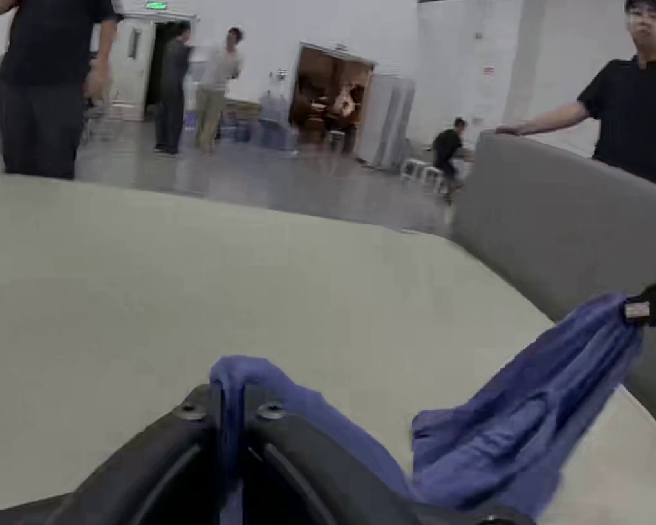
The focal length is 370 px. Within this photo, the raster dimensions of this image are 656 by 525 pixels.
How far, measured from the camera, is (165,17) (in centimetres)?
514.1

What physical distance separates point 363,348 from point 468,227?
1.009 metres

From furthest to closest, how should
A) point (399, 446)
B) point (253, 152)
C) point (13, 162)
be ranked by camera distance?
point (253, 152), point (13, 162), point (399, 446)

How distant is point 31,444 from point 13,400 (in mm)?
80

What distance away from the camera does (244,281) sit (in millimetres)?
826

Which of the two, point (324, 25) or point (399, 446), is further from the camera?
point (324, 25)

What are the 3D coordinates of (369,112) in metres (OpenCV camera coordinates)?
(0.923, -2.917, 6.917)

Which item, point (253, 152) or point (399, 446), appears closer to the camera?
point (399, 446)

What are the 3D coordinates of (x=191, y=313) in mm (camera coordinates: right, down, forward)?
(-255, 101, 659)

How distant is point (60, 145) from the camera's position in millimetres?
1090

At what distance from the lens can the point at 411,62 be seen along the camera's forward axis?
704.3cm

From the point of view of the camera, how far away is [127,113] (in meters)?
5.675

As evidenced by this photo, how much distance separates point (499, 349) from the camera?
858mm

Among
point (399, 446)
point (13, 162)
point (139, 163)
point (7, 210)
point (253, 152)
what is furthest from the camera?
point (253, 152)

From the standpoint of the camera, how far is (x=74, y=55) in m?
0.979

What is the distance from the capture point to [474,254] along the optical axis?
4.861 feet

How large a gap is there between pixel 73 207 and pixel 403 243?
116.6 cm

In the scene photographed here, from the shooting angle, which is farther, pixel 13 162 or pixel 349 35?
pixel 349 35

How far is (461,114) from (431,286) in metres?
8.185

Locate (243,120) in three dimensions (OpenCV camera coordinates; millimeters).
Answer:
(-1399, -2473, 5938)

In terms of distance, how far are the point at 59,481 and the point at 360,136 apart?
7549 mm

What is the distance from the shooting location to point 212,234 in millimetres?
1008

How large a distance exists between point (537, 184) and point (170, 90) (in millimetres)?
3900
